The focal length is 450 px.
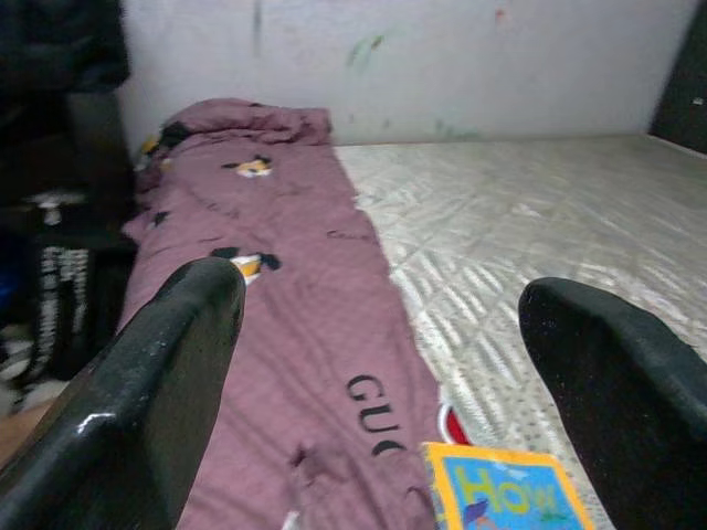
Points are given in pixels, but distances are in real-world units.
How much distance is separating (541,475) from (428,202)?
684 mm

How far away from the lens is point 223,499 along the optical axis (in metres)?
0.398

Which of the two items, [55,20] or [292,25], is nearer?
[55,20]

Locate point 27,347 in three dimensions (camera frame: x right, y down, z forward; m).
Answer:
(-0.756, 0.190, 1.033)

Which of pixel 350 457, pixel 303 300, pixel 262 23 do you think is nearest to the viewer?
pixel 350 457

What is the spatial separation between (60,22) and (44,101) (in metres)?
0.141

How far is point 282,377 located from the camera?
0.527m

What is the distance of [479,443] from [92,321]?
33.54 inches

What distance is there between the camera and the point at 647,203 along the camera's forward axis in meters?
1.084

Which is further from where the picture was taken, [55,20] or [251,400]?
[55,20]

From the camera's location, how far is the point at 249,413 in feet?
1.577

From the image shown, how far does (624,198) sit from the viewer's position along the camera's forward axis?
110.5 cm

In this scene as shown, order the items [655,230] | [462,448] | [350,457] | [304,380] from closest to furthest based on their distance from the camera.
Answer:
[350,457] → [462,448] → [304,380] → [655,230]

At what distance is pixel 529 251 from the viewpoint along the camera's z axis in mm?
859

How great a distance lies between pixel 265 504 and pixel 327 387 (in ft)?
0.480

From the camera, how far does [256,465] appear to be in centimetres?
42.9

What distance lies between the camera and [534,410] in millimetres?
534

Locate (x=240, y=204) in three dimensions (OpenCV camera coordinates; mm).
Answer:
(-238, -121, 921)

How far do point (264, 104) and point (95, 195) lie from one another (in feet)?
1.704

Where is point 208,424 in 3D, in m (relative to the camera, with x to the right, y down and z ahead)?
(-0.028, 0.030, 0.085)

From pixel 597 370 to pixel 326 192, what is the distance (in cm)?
93.9

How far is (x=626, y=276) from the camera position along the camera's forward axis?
0.795 metres

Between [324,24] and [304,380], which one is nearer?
[304,380]
